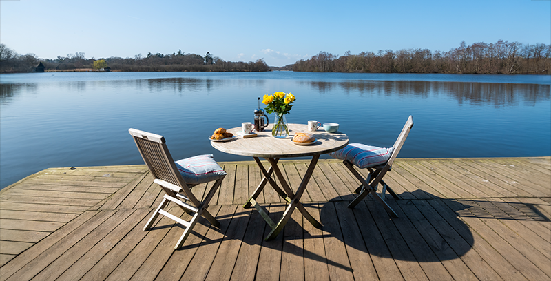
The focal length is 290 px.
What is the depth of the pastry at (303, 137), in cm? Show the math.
Endpoints: (292, 138), (315, 138)
Physical size: about 18.5 cm
Apparent size = 315 - 292 = 23 px
Distance from the camera = focal length * physical size / apparent size = 290 * 18.5 / 23 = 233.3 cm
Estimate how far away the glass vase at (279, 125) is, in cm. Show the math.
Endpoints: (276, 112), (276, 137)
Physical size: about 22.9 cm
Apparent size = 137 - 112 = 25 px
Distance from the camera = focal length * physical size / apparent size = 290 * 22.9 / 25 = 265.6 cm
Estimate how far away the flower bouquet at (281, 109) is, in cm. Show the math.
Endpoints: (278, 91), (278, 137)
Physical size: about 39.6 cm
Apparent size = 137 - 91 = 46 px
Distance from the camera = focal length * physical size / apparent size = 290 * 39.6 / 46 = 249.7 cm
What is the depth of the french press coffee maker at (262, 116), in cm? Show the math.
Endpoints: (259, 97), (258, 131)
Physical size: about 33.4 cm
Apparent size = sqrt((259 - 258)^2 + (131 - 97)^2) = 34 px
Distance from the camera = focal length * physical size / apparent size = 290 * 33.4 / 34 = 284.9 cm
